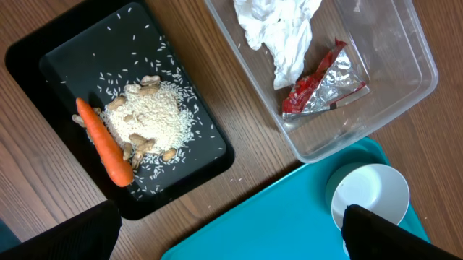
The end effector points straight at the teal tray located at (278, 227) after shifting eight centimetres to the right and twenty-four centimetres down.
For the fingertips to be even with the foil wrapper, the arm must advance twenty-three centimetres.
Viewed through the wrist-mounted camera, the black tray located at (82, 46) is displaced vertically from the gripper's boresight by four centimetres up.
